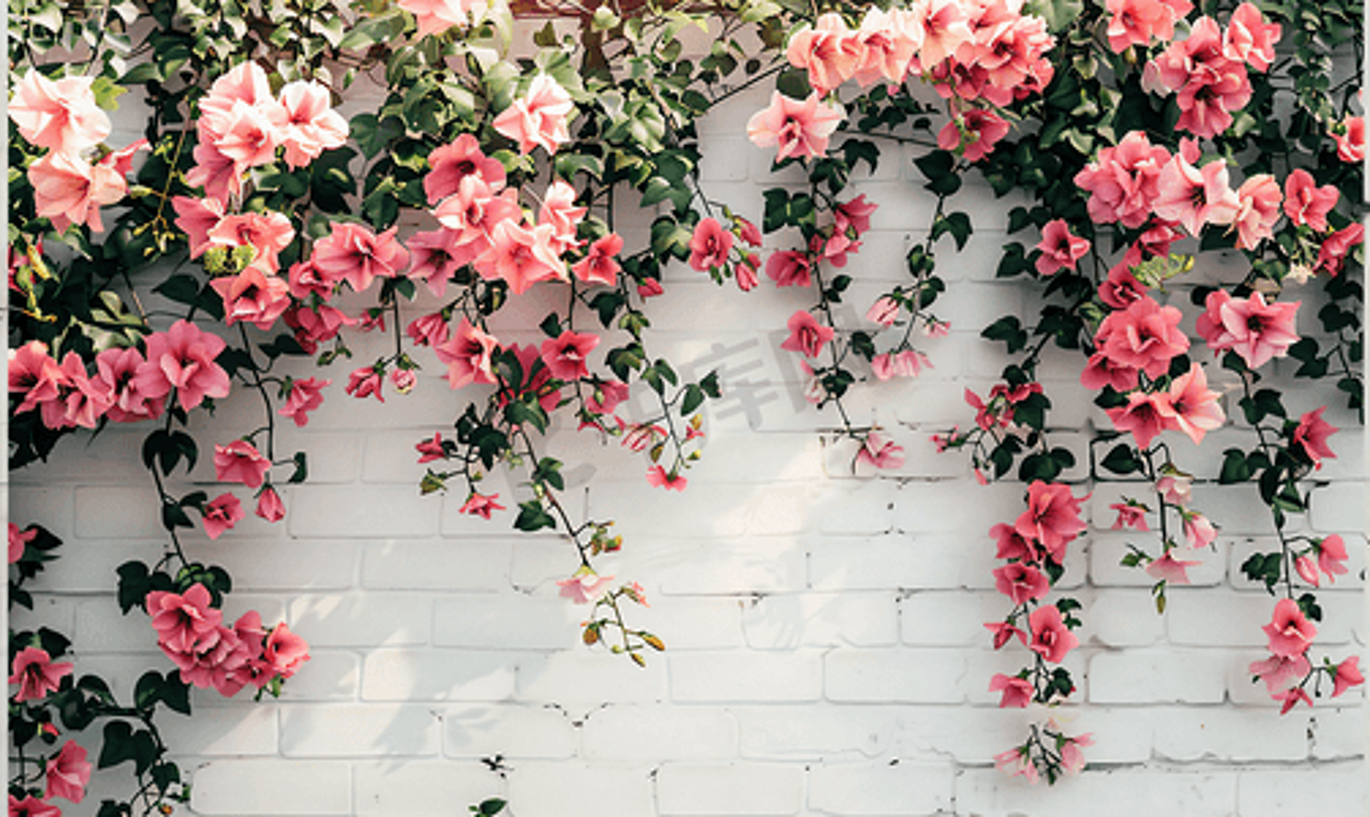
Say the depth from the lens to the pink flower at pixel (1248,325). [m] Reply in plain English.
1.50 m from the camera.
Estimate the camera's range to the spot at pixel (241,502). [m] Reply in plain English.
The camera is 1.59 m from the spot at pixel (241,502).
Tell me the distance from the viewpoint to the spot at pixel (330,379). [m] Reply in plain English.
Its depth is about 1.59 m.
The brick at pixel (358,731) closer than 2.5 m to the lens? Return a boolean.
True
